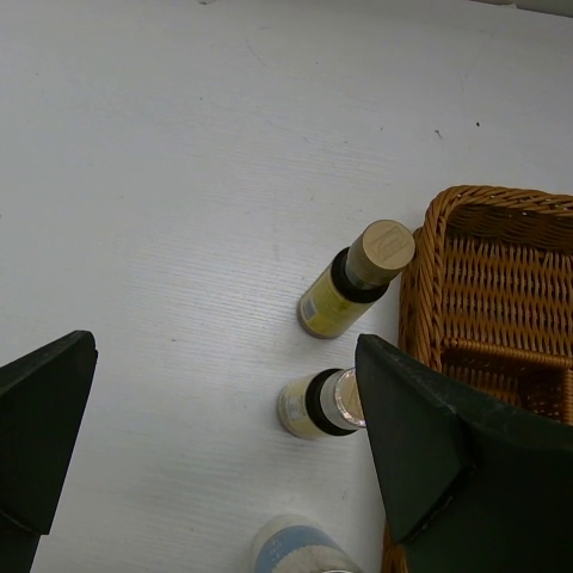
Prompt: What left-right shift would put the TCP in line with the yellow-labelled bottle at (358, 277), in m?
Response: 0.070 metres to the right

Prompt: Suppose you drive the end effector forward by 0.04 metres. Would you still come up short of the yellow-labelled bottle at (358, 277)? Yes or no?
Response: Yes

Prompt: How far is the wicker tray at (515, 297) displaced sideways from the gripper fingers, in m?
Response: 0.232 metres to the right

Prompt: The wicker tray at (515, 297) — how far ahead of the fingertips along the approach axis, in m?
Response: 0.159 metres

